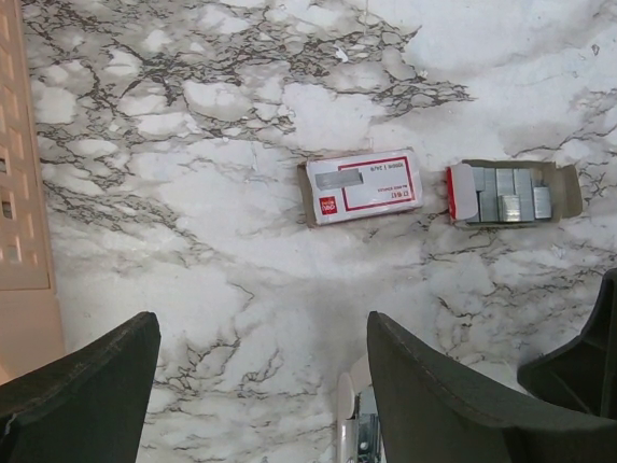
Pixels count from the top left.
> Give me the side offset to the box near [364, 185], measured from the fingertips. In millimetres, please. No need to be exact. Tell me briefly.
Should be 55 mm to the right.
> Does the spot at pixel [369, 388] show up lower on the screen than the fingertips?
Yes.
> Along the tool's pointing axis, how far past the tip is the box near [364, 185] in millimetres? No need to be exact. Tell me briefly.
Estimated 128 mm.
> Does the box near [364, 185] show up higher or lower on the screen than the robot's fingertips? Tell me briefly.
The box near [364, 185] is higher in the picture.
